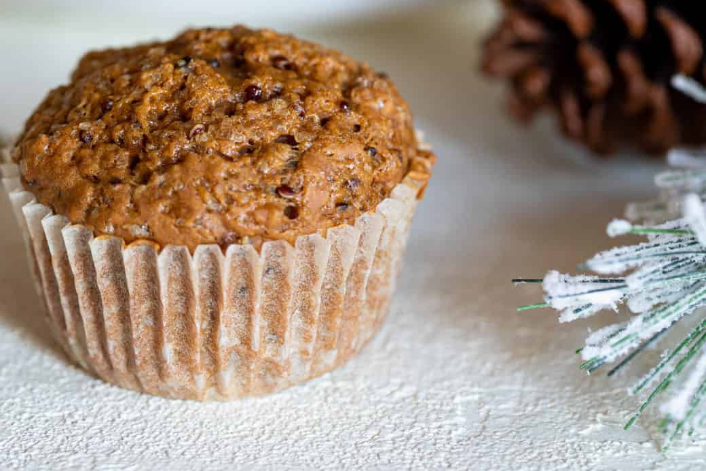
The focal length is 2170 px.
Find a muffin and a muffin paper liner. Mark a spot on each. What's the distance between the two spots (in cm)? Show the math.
Muffin: pixel (215, 209), depth ~ 35.7 cm
Muffin paper liner: pixel (218, 299), depth ~ 36.2 cm
Difference across the image ~ 1.6 cm
Depth difference = 36.2 - 35.7 = 0.5 cm
Total distance = sqrt(difference across the image**2 + depth difference**2) = sqrt(1.6**2 + 0.5**2) = 1.7 cm
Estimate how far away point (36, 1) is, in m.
0.48
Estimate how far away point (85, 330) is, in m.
0.37
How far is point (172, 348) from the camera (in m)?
0.37
